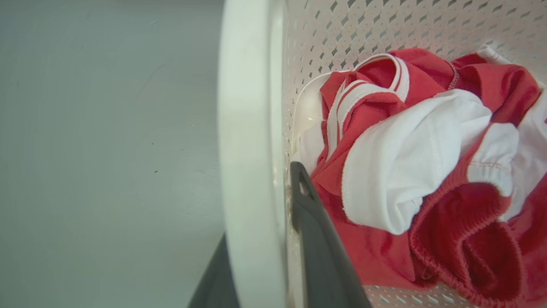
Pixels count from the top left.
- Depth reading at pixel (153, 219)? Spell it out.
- Two hundred two millimetres
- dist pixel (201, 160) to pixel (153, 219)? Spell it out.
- Seventy-two millimetres
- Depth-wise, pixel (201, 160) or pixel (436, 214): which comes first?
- Pixel (436, 214)
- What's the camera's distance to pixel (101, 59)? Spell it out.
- Two hundred twenty-two millimetres
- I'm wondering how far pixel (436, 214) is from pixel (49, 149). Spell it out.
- Three hundred thirty-five millimetres
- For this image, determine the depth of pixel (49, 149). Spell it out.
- Two hundred five millimetres
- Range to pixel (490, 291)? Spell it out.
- One hundred nineteen millimetres
